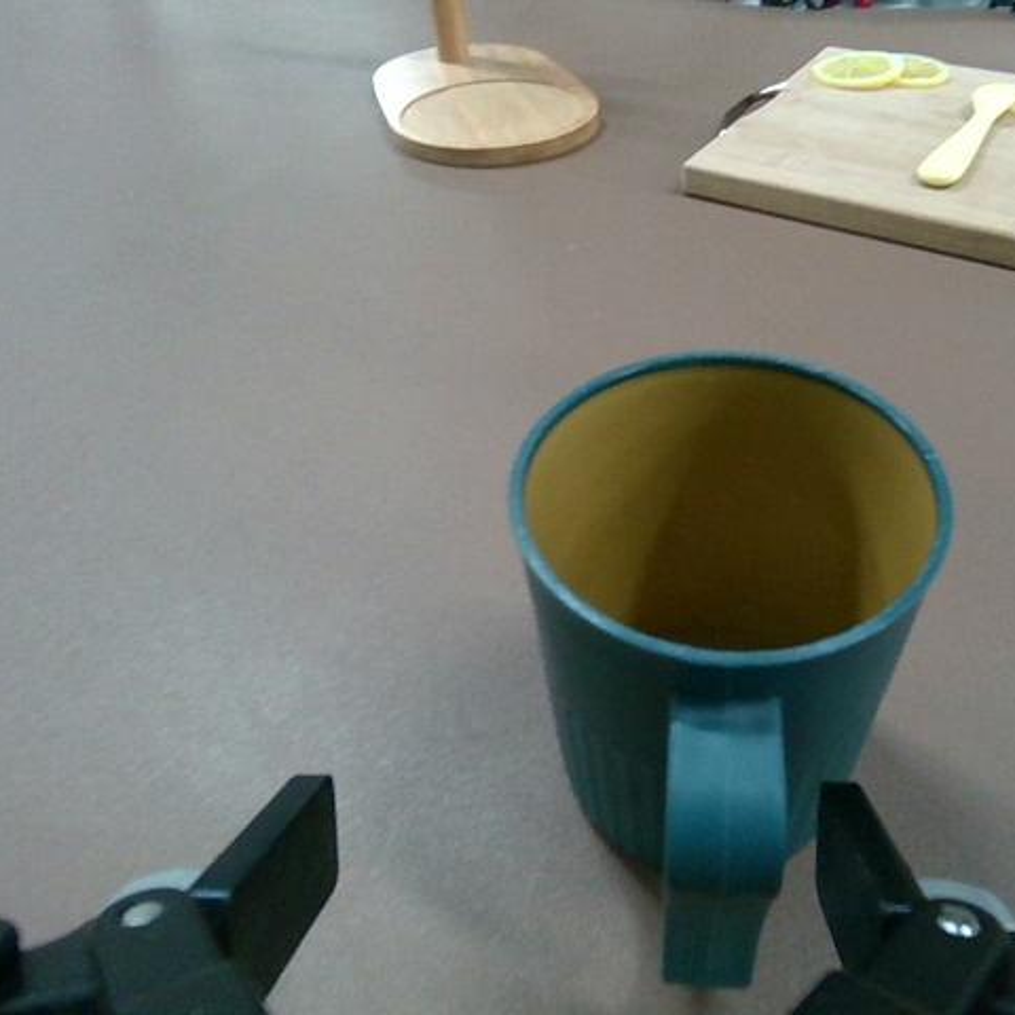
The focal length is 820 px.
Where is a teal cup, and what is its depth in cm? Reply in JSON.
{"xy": [734, 519], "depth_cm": 20.9}
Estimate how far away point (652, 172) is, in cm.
48.3
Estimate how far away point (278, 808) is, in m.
0.135
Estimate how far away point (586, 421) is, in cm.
17.4
